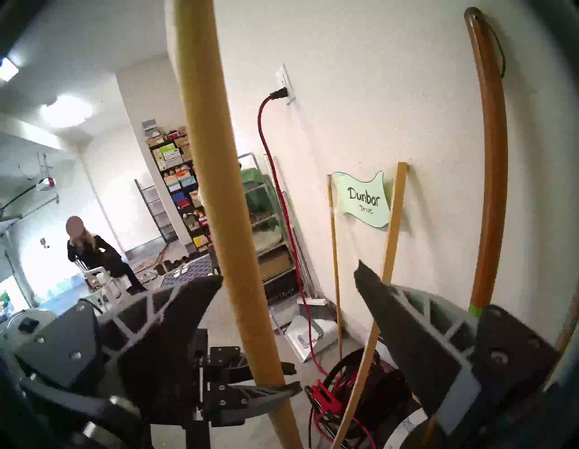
### I need the actual distance from the point at <493, 273> to the point at <154, 171>, not the on-screen one. Reply in plain English.
Approximately 389 centimetres.

### How far back from the lens is the point at <493, 273>? Reply in plain English.
Roughly 27 centimetres from the viewpoint.

### Guess how far the point at <197, 225> is from the lens. Reply in plain English.
It's 353 centimetres away.

### Less than 500 centimetres from the camera: is that where the point at <154, 25> is?
Yes.

### Length of the straight line joining the point at <154, 25> and the point at <125, 100>? Reply in plain English.
Close to 127 centimetres.

### Checking: how far is the point at <125, 100> from my camera right now? Reply in plain English.
The depth is 298 centimetres.

